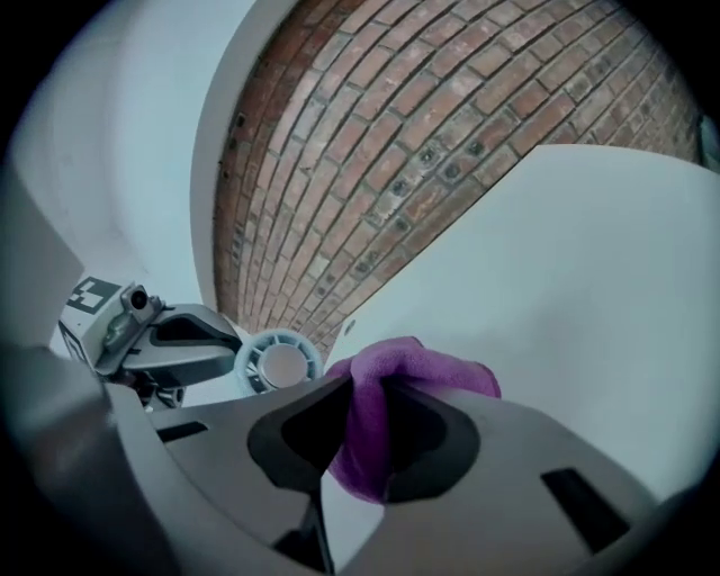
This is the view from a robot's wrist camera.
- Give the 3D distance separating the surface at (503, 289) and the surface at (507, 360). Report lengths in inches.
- 3.5 inches
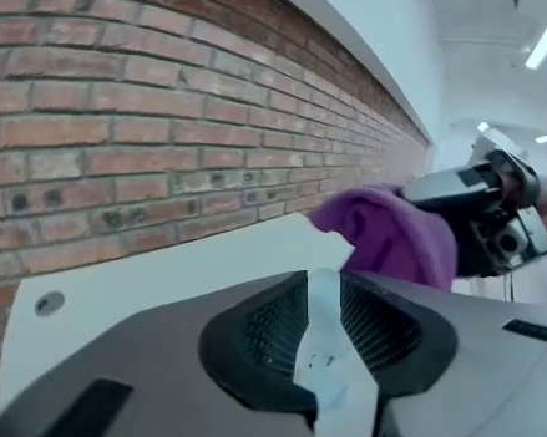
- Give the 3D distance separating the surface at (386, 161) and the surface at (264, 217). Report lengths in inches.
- 47.9 inches
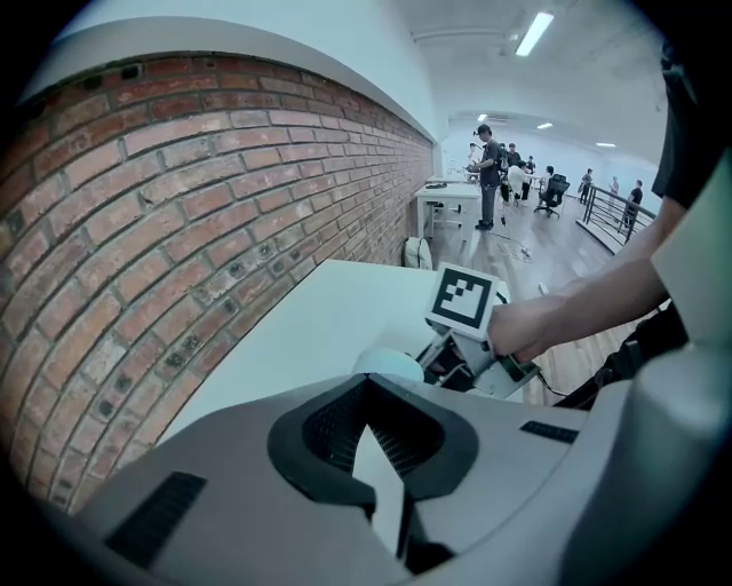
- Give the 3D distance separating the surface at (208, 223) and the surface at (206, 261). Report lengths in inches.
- 3.3 inches
